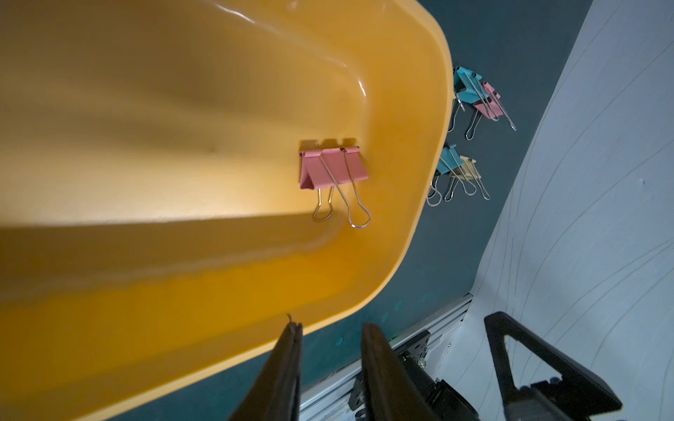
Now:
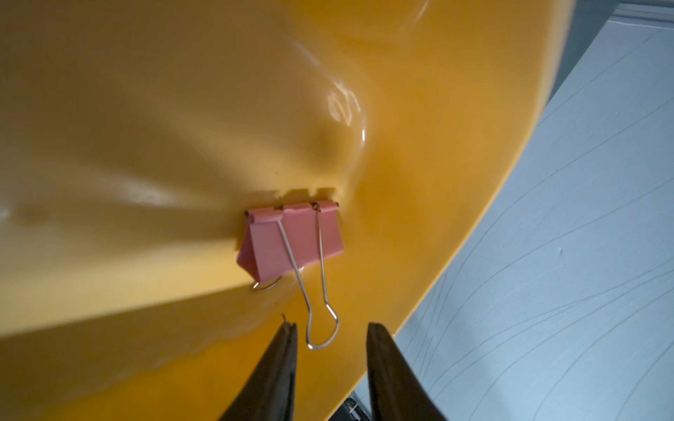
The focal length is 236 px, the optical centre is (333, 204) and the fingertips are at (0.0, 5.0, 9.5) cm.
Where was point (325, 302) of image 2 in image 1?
[359, 204]
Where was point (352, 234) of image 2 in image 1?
[371, 166]
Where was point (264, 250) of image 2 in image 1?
[313, 173]
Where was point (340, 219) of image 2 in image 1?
[362, 158]
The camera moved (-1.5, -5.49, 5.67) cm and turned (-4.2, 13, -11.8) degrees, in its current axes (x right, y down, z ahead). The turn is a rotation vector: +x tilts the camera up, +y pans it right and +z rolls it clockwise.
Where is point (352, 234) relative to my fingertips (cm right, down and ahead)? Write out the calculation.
In image 1: (371, 166)
Lens distortion: small
Without the rotation = (371, 166) rotated by (4.2, -13, 11.8) degrees = (326, 152)
Disparity in y = 152 - 234 = -82 px
Pixels from centre = 152 - 204 = -52 px
Depth = (focal length × move down - pixels from centre × move ahead) / disparity = (236 × (-5.49) - (-52) × 5.67) / (-82) = (-1295.64 - (-294.84)) / (-82) = -1000.8 / (-82) = 12.2 cm
Right of the camera = (x - centre x) × depth / focal length = (352 - 333) × 12.2 / 236 = 1.0 cm
Down from the camera = (y - centre y) × depth / focal length = (234 - 204) × 12.2 / 236 = 1.6 cm
From the fingertips = (right, down, depth) - fingertips = (1.0, 1.6, 12.2) - (0.0, 5.0, 9.5) = (1.0, -3.4, 2.7) cm
If I closed now, would that point be between the fingertips? no
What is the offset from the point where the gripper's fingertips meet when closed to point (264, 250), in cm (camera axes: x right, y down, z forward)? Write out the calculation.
In image 1: (313, 173)
Lens distortion: small
Without the rotation = (313, 173) rotated by (4.2, -13, 11.8) degrees = (266, 144)
Disparity in y = 144 - 250 = -106 px
Pixels from centre = 144 - 204 = -60 px
Depth = (focal length × move down - pixels from centre × move ahead) / disparity = (236 × (-5.49) - (-60) × 5.67) / (-106) = (-1295.64 - (-340.2)) / (-106) = -955.44 / (-106) = 9.0 cm
Right of the camera = (x - centre x) × depth / focal length = (264 - 333) × 9.0 / 236 = -2.6 cm
Down from the camera = (y - centre y) × depth / focal length = (250 - 204) × 9.0 / 236 = 1.8 cm
From the fingertips = (right, down, depth) - fingertips = (-2.6, 1.8, 9.0) - (0.0, 5.0, 9.5) = (-2.6, -3.2, -0.5) cm
If I closed now, would that point be between the fingertips? no
